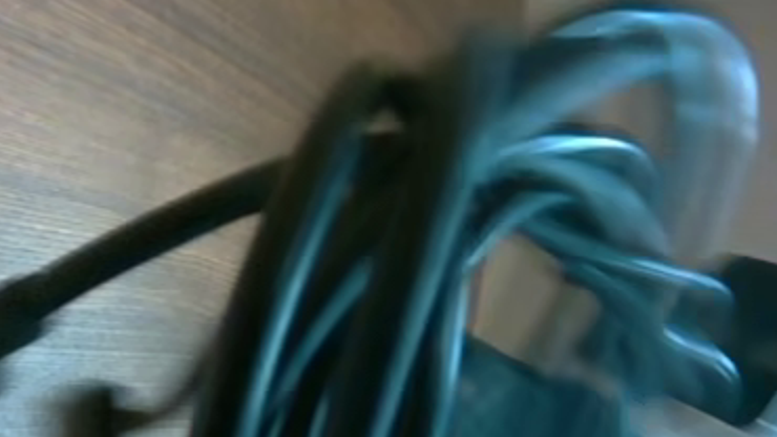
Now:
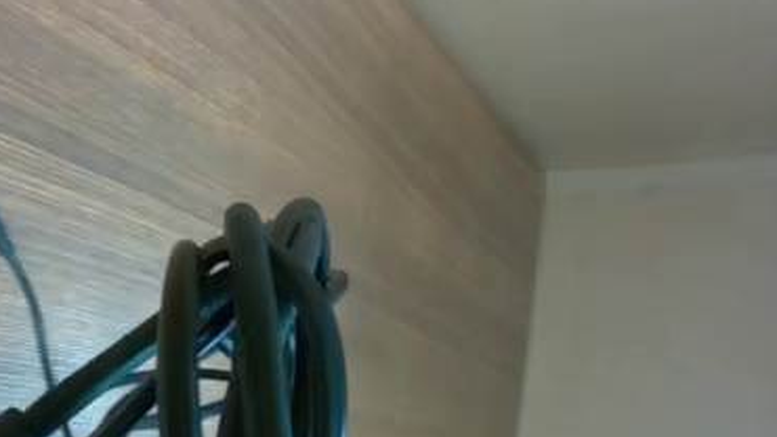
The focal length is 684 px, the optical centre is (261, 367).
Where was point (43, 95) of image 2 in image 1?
out of view
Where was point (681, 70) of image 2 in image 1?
out of view
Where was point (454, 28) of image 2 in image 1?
out of view
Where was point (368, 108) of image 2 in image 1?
out of view
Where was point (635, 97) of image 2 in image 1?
out of view
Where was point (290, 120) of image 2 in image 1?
out of view
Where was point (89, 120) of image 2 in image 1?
out of view
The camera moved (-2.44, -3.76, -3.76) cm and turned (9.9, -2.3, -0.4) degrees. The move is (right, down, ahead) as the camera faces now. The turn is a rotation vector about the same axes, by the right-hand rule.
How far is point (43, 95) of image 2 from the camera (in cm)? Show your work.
In image 1: out of view, so can't triangulate
Depth by eye ≈ 30.0 cm
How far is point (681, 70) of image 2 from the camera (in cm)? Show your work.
In image 1: out of view, so can't triangulate
Depth by eye ≈ 60.2 cm
